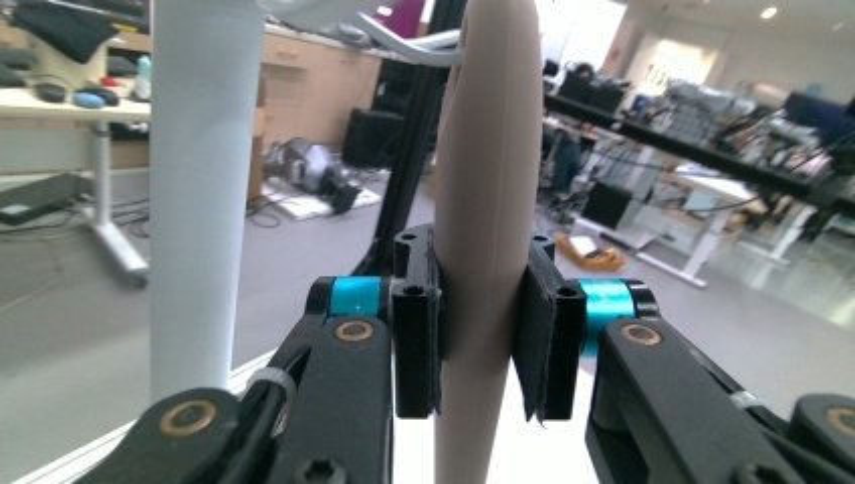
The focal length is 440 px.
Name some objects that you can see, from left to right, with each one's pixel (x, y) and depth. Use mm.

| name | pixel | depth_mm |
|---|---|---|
| white desk | [23, 103] | 1067 |
| black computer mouse | [49, 93] | 1117 |
| black computer mouse | [103, 93] | 1208 |
| wooden cabinet | [311, 91] | 2959 |
| black computer monitor | [372, 138] | 3257 |
| black metal bar | [420, 122] | 1398 |
| black computer monitor | [575, 87] | 3655 |
| white desk | [728, 194] | 2841 |
| black metal bar | [817, 194] | 898 |

